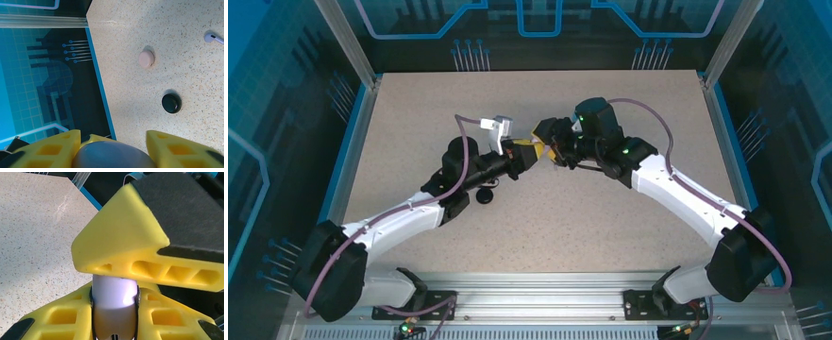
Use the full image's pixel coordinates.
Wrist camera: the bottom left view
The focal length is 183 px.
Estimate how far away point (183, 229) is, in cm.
6.1
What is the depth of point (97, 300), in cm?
7.4
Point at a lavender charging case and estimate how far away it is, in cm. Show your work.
Location: (115, 312)
Edge pixels: (94, 309), (135, 312)
Apparent span = √((135 - 94)² + (312 - 309)²) = 41 px
Real span ≈ 1.7 cm
Depth = focal length · real span / apparent span = 183 · 1.7 / 41 = 7.6 cm
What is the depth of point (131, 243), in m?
0.06
